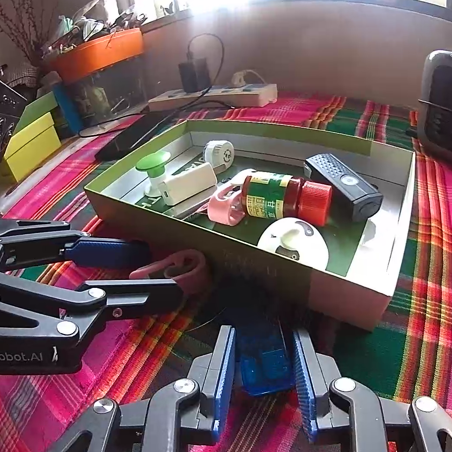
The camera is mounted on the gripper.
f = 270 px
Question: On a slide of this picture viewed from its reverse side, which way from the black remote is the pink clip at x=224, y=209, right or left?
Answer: Right

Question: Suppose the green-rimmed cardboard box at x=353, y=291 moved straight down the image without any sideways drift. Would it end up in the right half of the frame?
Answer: Yes

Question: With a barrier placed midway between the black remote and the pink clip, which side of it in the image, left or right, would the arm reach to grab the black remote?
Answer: Right

